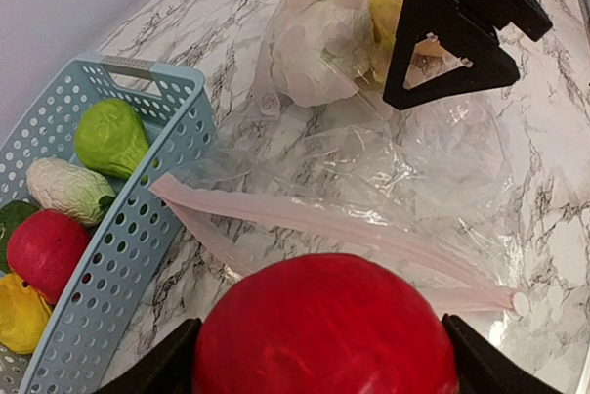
- Considering only the white cauliflower at (317, 42) and the glossy red apple at (327, 326), is the glossy red apple at (327, 326) in the foreground or the background?
- the foreground
- Suppose scene points in front of the lens get negative z values. Which object's z is the maximum of the two, the white cauliflower at (317, 42) or the glossy red apple at (327, 326)?
- the glossy red apple
